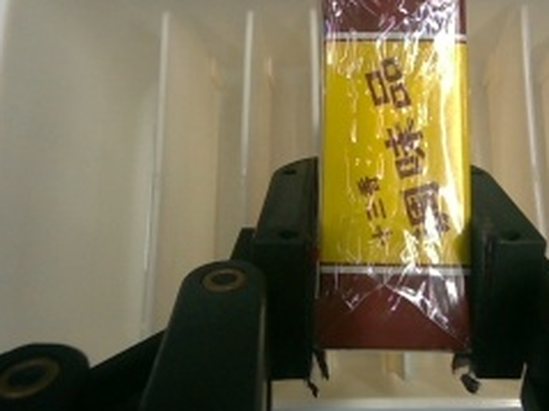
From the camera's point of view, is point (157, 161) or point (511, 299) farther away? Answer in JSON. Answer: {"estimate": "point (157, 161)"}
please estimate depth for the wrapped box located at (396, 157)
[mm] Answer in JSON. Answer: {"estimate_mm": 85}
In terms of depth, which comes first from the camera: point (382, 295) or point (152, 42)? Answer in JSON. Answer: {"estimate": "point (382, 295)"}
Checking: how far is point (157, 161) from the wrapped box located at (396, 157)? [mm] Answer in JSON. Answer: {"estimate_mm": 103}
